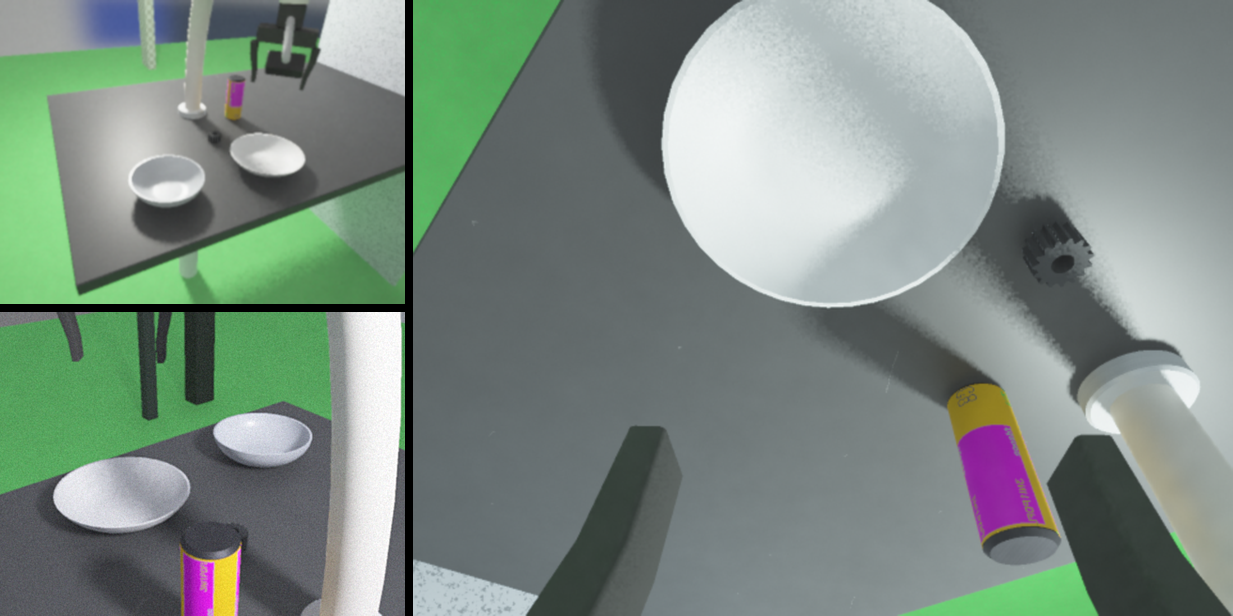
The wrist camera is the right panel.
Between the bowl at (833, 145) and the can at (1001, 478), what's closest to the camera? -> the bowl
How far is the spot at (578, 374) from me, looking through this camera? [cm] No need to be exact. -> 41 cm
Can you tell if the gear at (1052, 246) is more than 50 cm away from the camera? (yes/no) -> no
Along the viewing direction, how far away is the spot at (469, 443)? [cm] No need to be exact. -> 48 cm
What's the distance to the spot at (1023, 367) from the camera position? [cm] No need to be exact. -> 40 cm
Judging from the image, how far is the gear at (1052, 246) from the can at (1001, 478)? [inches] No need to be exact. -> 7 in
